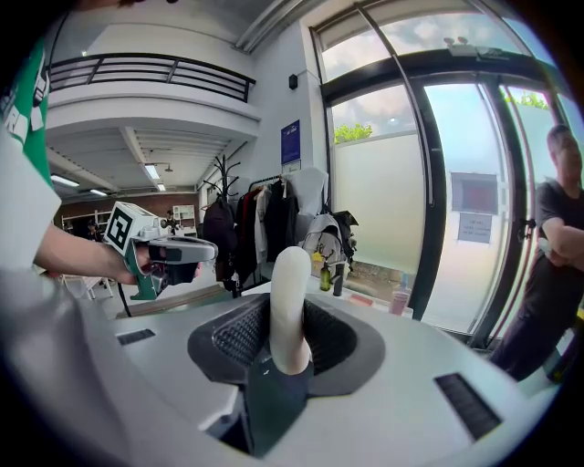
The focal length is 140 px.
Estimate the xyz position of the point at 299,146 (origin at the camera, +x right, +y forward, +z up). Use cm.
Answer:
(9.8, 129.5, 85.5)

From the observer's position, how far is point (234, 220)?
1150mm

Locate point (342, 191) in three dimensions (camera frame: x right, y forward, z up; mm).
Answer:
(564, 1400, 410)

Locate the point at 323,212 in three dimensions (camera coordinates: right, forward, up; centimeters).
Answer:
(26.4, 106.9, 13.6)

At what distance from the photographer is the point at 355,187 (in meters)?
1.295

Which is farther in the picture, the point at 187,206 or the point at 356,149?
the point at 187,206

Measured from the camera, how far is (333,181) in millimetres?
1414

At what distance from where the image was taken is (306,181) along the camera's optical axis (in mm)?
1106

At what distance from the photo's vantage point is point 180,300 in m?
1.752

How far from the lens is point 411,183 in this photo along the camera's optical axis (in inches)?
35.85

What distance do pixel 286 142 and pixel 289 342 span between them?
1.712 m

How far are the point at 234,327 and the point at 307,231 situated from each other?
3.594 ft

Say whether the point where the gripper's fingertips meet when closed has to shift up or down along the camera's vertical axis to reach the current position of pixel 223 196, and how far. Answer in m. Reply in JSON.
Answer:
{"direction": "up", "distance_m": 0.363}

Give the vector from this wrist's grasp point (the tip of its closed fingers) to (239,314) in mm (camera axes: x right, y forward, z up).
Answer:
(-24, -34, 2)

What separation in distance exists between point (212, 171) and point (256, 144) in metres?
2.487

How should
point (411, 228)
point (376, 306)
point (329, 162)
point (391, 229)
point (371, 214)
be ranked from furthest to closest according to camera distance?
point (329, 162) → point (371, 214) → point (391, 229) → point (411, 228) → point (376, 306)

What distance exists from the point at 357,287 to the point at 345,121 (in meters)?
1.943

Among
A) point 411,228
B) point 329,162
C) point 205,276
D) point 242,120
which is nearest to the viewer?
point 411,228

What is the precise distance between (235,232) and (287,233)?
1.529ft

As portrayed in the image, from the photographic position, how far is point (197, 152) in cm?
256.1

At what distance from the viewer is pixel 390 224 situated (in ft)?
3.560

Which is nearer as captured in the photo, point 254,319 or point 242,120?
point 254,319

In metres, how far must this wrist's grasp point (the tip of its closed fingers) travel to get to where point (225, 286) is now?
1.377

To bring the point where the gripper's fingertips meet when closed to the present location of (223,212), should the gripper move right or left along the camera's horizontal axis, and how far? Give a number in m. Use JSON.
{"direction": "left", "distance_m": 0.566}

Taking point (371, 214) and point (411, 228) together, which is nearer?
point (411, 228)

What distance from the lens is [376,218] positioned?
117.5 centimetres

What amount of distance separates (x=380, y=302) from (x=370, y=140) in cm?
139.5
